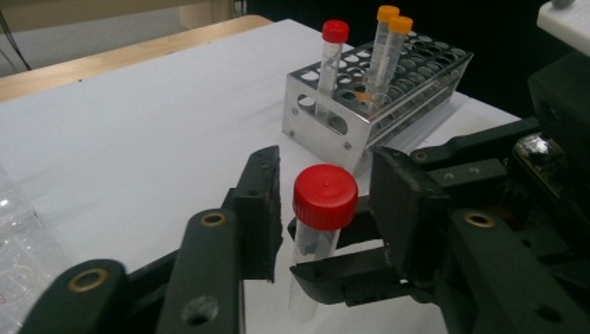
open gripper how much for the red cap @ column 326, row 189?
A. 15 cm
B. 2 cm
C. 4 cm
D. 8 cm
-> B
